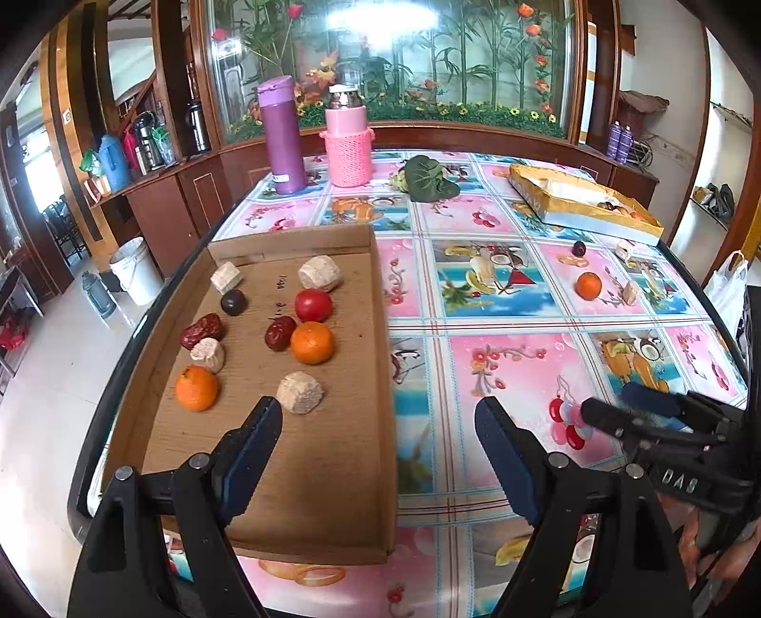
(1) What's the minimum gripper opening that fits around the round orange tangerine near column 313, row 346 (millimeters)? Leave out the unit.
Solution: 33
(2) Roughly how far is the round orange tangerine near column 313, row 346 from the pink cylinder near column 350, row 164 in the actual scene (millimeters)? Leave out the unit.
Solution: 369
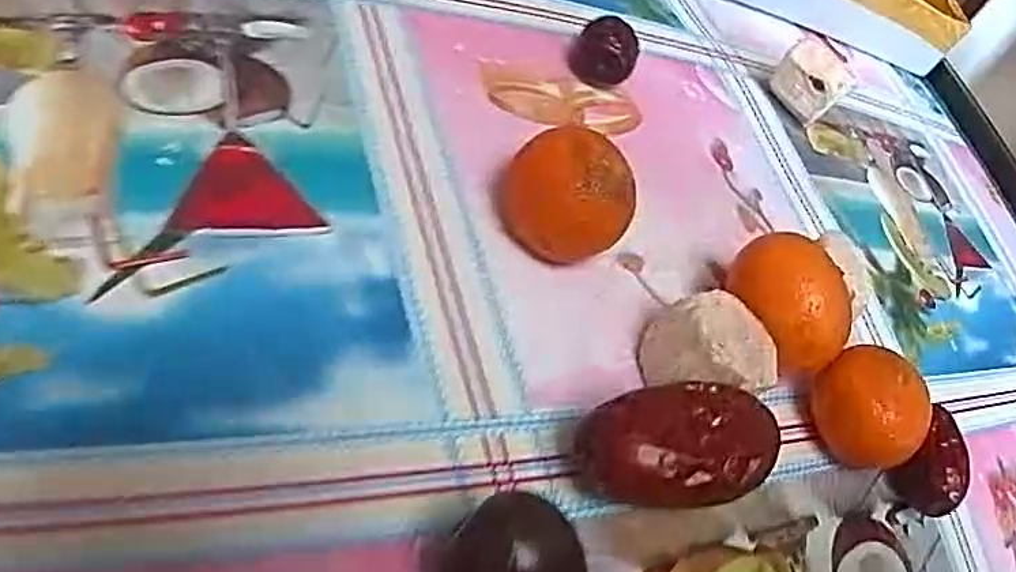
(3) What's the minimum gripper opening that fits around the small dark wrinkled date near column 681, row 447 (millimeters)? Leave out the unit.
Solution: 25
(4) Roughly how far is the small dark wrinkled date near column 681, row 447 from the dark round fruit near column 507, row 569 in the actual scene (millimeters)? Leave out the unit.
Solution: 45
